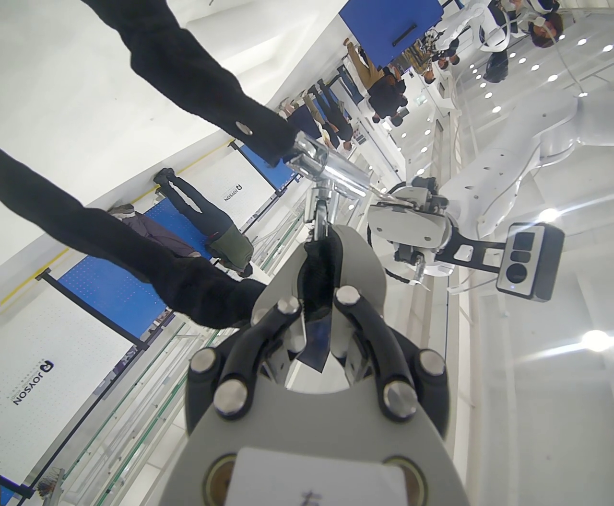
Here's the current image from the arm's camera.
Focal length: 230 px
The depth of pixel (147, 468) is 337 cm.
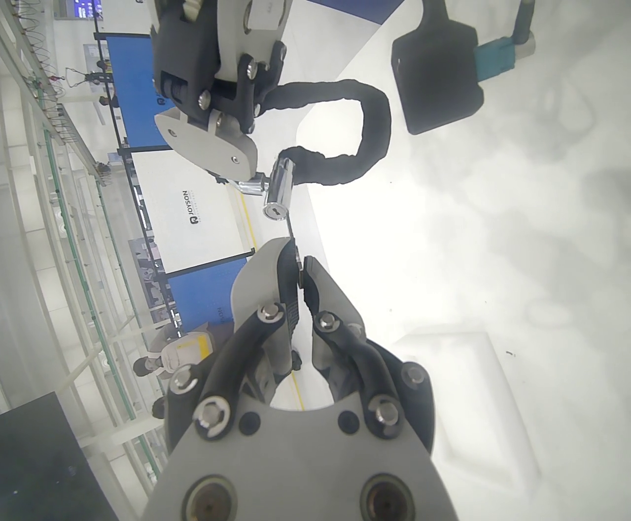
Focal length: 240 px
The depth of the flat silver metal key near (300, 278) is 12 cm.
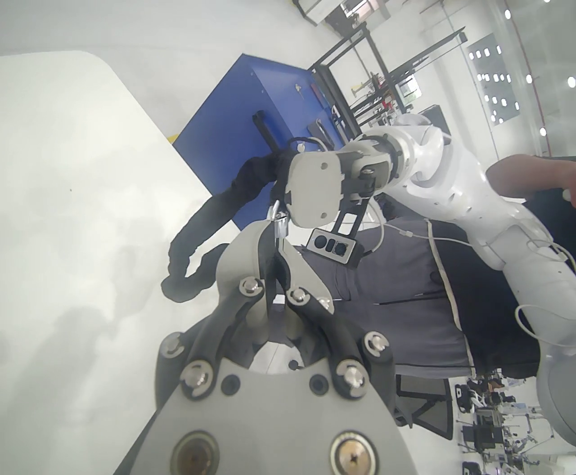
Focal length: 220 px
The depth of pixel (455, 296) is 41 cm.
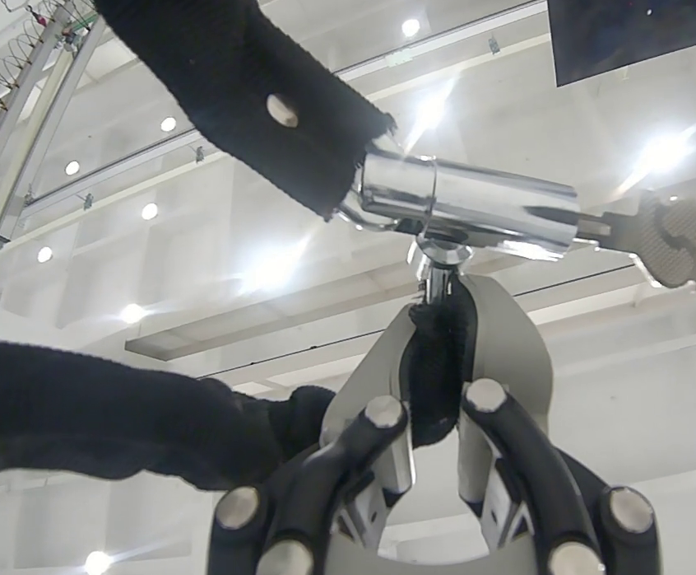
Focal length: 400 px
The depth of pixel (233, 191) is 490 cm.
